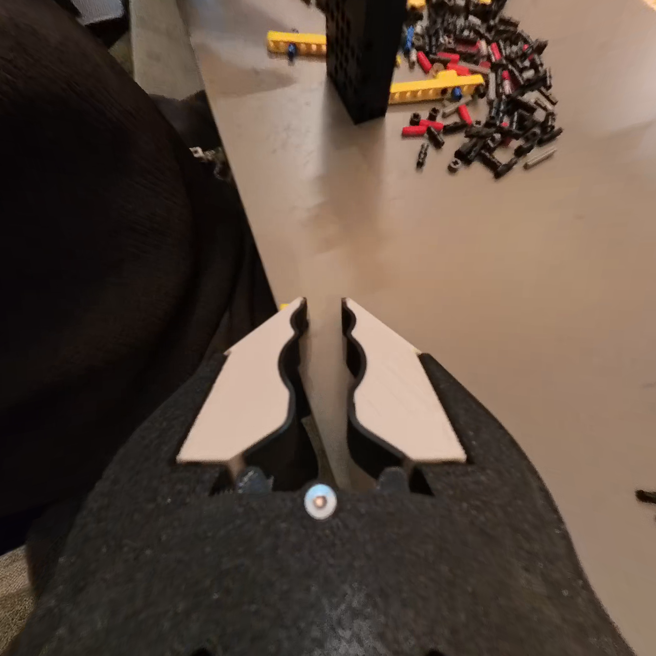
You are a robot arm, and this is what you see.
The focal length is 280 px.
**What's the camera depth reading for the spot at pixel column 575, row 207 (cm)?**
18 centimeters

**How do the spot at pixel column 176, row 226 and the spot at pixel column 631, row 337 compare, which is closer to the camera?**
The spot at pixel column 631, row 337

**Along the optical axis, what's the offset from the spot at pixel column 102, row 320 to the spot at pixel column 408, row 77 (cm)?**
4 centimeters

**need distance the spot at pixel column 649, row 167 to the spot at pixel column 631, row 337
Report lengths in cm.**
12 centimeters

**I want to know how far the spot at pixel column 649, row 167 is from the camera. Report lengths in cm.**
18 centimeters

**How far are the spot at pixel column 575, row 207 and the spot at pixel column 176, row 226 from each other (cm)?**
27 centimeters

